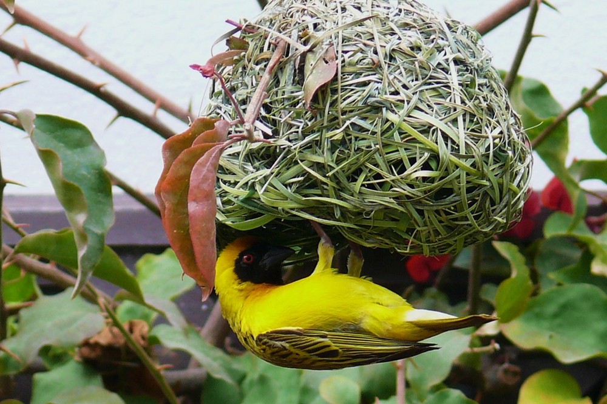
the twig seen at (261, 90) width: 0.5 centimeters
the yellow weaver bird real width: 5.7 centimeters
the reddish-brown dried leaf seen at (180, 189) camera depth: 36.0 centimeters
